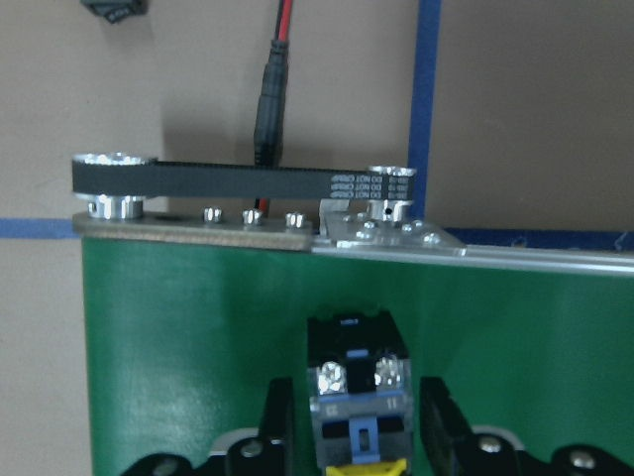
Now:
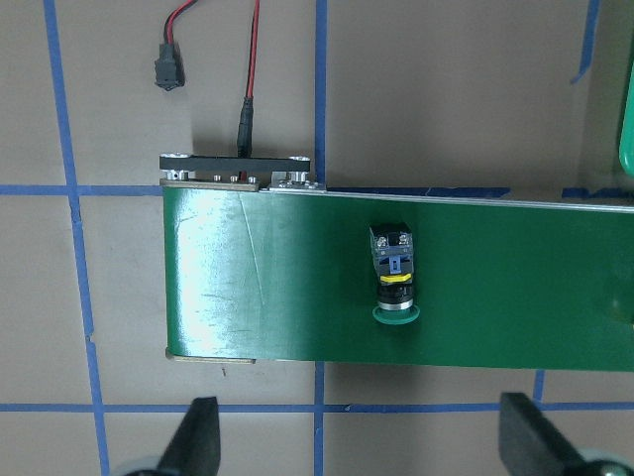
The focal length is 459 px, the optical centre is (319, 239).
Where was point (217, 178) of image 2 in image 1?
[212, 214]
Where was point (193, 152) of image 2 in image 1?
[162, 153]
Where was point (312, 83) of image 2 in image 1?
[413, 15]
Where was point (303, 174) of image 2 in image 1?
[399, 205]
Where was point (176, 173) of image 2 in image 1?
[114, 202]
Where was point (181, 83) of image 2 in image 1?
[141, 8]
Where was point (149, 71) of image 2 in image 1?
out of view
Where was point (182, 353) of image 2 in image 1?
out of view
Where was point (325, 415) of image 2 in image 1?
out of view
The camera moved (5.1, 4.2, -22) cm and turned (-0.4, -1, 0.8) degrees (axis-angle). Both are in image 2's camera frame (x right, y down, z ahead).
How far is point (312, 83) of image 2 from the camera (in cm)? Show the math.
In image 1: (413, 15)
Lens distortion: small
With the camera's turn undone = (413, 15) rotated by (0.4, 1, -0.8) degrees = (419, 9)
Parallax in x = 419 - 312 = 107 px
Pixels from centre = 419 - 319 = 100 px
Depth = (focal length * move right - pixels from centre * move ahead) / parallax = (459 * 5.1 - 100 * (-22)) / 107 = (2340.9 - (-2200)) / 107 = 4540.9 / 107 = 42.4 cm
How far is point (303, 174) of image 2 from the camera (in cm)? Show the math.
In image 1: (399, 205)
Lens distortion: small
With the camera's turn undone = (399, 205) rotated by (0.4, 1, -0.8) degrees = (407, 200)
Parallax in x = 407 - 303 = 104 px
Pixels from centre = 407 - 319 = 88 px
Depth = (focal length * move right - pixels from centre * move ahead) / parallax = (459 * 5.1 - 88 * (-22)) / 104 = (2340.9 - (-1936)) / 104 = 4276.9 / 104 = 41.1 cm
